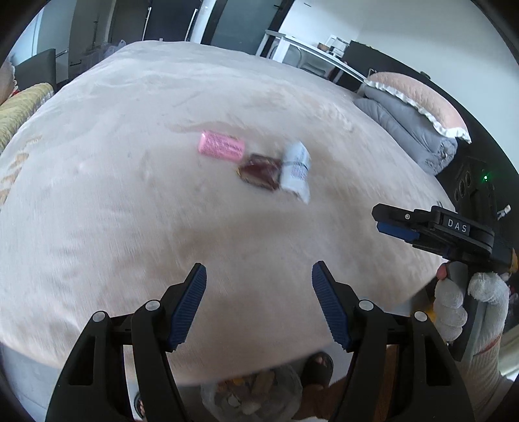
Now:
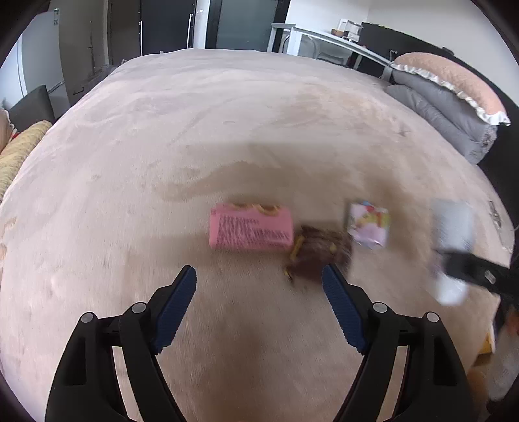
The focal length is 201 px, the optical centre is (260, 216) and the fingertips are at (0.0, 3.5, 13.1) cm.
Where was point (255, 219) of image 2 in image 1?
[225, 138]
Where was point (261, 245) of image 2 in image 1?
[226, 152]
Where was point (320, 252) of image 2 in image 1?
[260, 164]
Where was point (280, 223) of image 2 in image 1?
[238, 144]
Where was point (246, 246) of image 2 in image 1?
[218, 151]
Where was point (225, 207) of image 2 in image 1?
[209, 131]
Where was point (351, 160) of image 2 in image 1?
[295, 134]
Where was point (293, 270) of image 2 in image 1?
[242, 169]
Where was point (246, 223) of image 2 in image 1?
[220, 139]
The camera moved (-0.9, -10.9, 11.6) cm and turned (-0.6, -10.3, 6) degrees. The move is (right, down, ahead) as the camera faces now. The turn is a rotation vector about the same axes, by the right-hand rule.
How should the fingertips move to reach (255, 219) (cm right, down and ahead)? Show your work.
Match in image 1: (225, 138)
Lens distortion: too large to triangulate
Depth by eye ≈ 14.6 cm
Right of the camera = (x - centre x) × depth / focal length = (255 - 260) × 14.6 / 201 = -0.4 cm
Down from the camera = (y - centre y) × depth / focal length = (219 - 216) × 14.6 / 201 = 0.2 cm
Offset = (right, down, depth) - fingertips = (-0.4, 0.2, 14.6) - (0.0, 3.5, 13.1) = (-0.4, -3.3, 1.5) cm
Is that point where the fingertips would close? no
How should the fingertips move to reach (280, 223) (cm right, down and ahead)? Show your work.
Match in image 1: (238, 144)
Lens distortion: too large to triangulate
Depth by eye ≈ 15.2 cm
Right of the camera = (x - centre x) × depth / focal length = (280 - 260) × 15.2 / 201 = 1.5 cm
Down from the camera = (y - centre y) × depth / focal length = (223 - 216) × 15.2 / 201 = 0.5 cm
Offset = (right, down, depth) - fingertips = (1.5, 0.5, 15.2) - (0.0, 3.5, 13.1) = (1.5, -3.0, 2.1) cm
Is that point where the fingertips would close? no
